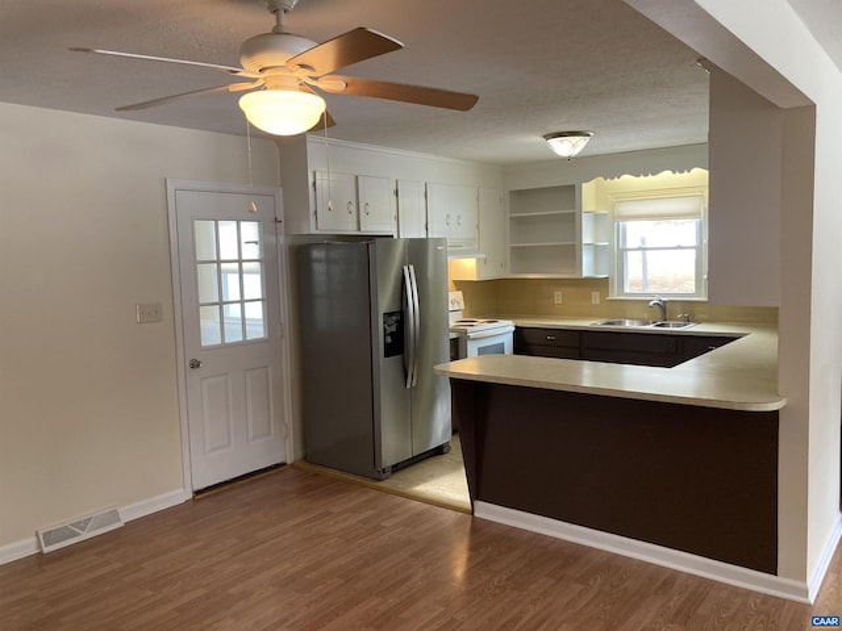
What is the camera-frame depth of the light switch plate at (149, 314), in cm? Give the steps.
Opposite edges: (135, 313), (162, 313)
Actual size across the line of sight ≈ 16.2 cm
Apparent size = 162 − 135 = 27 px
Focal length ≈ 650 px
Depth = focal length × actual size ÷ apparent size = 650 × 16.2 ÷ 27 = 390.0 cm
